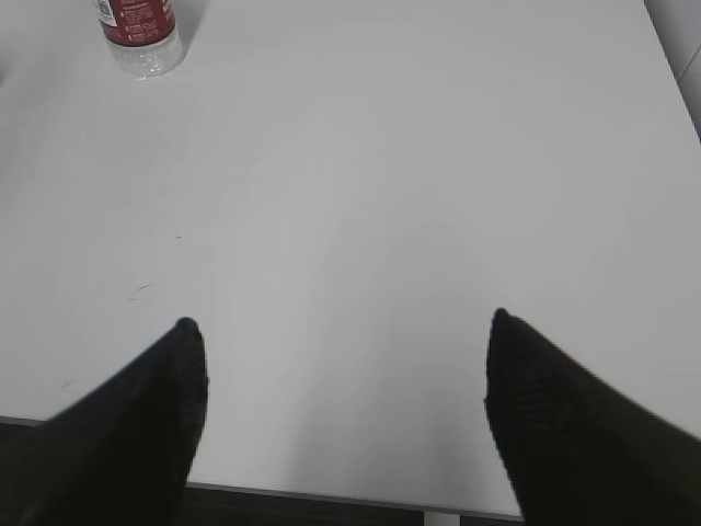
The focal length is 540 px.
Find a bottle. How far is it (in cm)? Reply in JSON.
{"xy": [139, 27], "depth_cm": 46.9}
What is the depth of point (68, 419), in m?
0.08
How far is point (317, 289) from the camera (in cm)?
38.7
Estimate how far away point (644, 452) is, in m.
0.07
